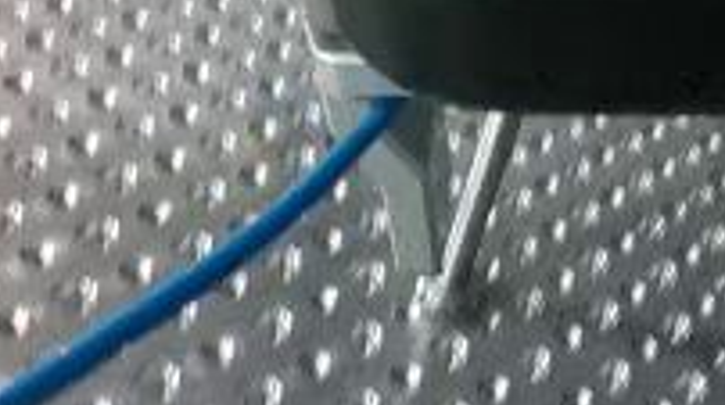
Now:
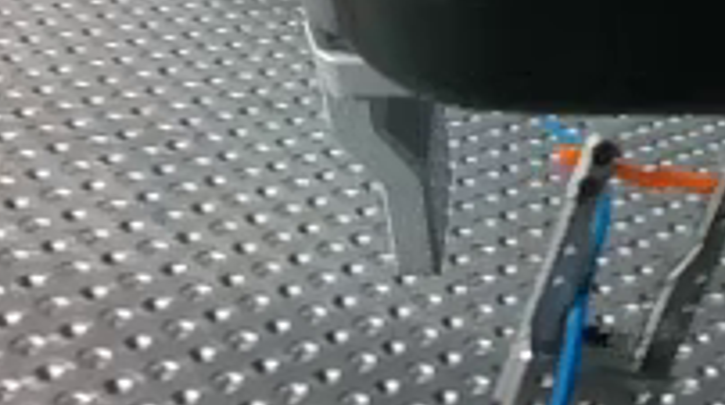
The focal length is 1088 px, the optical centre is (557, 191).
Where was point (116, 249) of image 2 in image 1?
out of view
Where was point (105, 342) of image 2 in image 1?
out of view
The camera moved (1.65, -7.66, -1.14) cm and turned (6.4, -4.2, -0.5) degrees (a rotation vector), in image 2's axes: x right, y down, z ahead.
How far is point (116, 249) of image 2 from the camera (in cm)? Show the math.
Match in image 1: out of view, so can't triangulate
Depth ≈ 38.6 cm
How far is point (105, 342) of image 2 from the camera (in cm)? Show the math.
Match in image 1: out of view, so can't triangulate
Depth ≈ 34.6 cm
